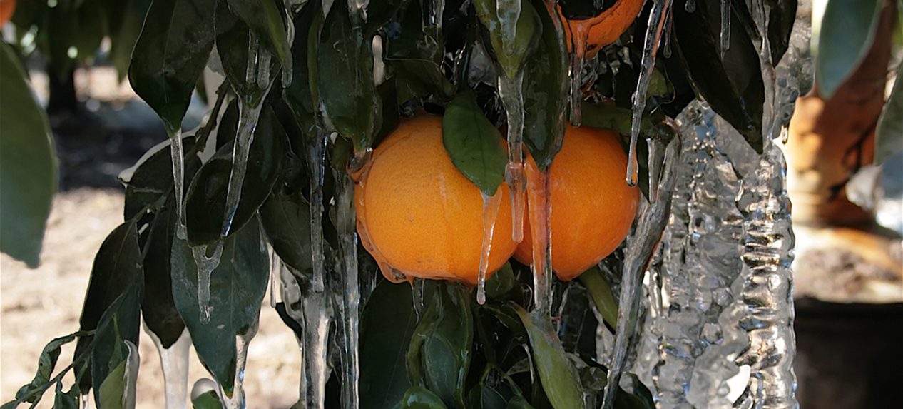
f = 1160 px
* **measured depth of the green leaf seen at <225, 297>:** 57 centimeters
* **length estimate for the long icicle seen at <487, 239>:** 5 centimeters
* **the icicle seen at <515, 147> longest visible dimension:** 7 centimeters
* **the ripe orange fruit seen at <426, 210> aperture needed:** 8 centimeters
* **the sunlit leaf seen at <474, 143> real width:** 2 centimeters
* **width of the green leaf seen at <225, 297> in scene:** 4 centimeters
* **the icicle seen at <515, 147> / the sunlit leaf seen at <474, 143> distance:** 2 centimeters
